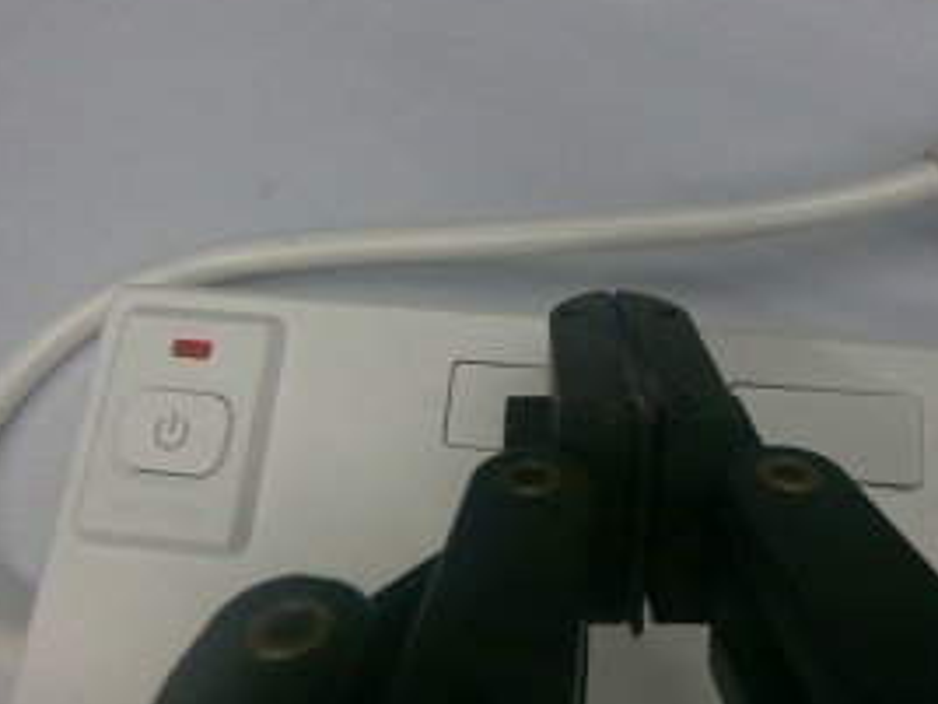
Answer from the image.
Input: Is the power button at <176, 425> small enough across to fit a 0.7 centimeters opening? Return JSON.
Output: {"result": false}
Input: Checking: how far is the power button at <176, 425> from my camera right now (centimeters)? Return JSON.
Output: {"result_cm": 12.2}
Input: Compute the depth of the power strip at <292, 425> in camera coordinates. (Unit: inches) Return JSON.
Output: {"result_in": 4.8}
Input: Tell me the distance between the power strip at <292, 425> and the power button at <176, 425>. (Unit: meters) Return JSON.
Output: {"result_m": 0.019}
